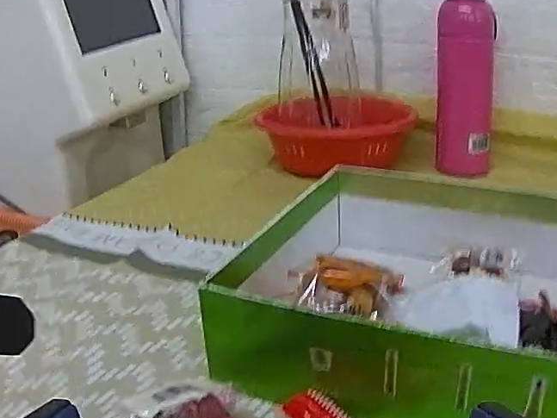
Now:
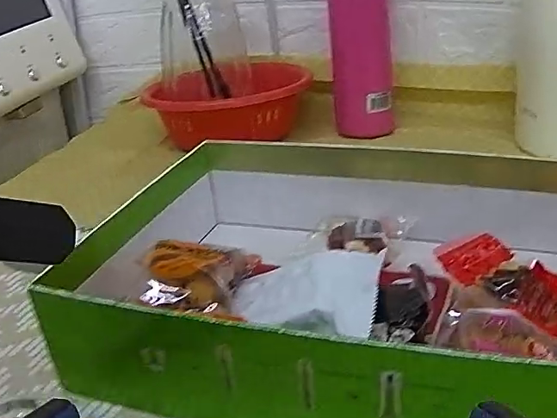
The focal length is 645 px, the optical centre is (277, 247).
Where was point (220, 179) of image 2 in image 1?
[348, 204]
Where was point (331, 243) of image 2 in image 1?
[456, 269]
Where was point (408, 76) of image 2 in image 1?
[503, 121]
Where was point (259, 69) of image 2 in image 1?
[368, 103]
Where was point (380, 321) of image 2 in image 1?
[522, 337]
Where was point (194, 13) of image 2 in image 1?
[315, 45]
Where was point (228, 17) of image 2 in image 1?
[344, 51]
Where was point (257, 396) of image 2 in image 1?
[414, 396]
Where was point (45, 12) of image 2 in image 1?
[155, 27]
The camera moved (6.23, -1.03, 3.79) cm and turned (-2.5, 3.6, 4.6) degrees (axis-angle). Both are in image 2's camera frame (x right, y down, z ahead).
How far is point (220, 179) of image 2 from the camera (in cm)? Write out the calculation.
Same point in image 1: (348, 204)
Lens distortion: small
Corrected for the turn = (348, 204) rotated by (2.5, -3.6, -4.6) degrees = (303, 172)
Disparity in x = 303 − 220 = 83 px
Pixels from centre = 303 − 277 = 26 px
Depth = (focal length × move right − pixels from centre × move ahead) ÷ disparity = (645 × 6.23 − 26 × 3.79) ÷ 83 = (4018.35 − 98.54) ÷ 83 = 3919.81 ÷ 83 = 47.2 cm
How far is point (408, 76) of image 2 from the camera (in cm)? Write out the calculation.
Same point in image 1: (503, 121)
Lens distortion: too large to triangulate
Depth ≈ 69.8 cm
